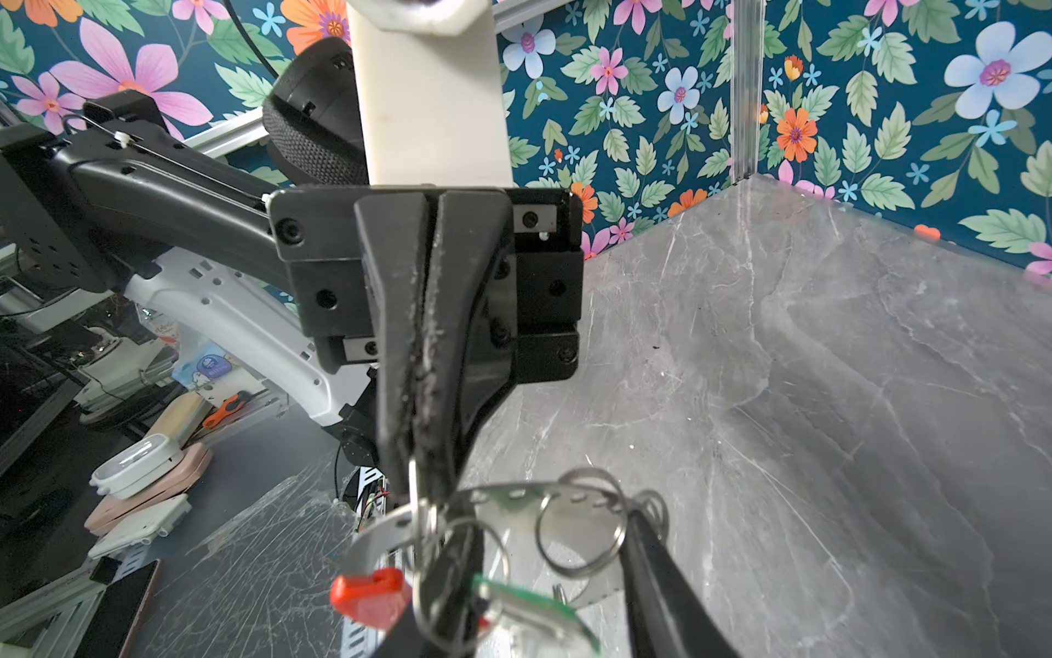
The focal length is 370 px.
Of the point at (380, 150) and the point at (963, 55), the point at (380, 150) is higher.
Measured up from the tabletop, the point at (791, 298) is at 0 centimetres.
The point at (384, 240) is 36 centimetres above the tabletop.
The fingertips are 30 centimetres off the tabletop.
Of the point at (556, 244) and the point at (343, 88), the point at (556, 244) is lower.
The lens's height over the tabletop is 39 centimetres.
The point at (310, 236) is 36 centimetres above the tabletop.
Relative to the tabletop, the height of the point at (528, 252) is 33 centimetres.
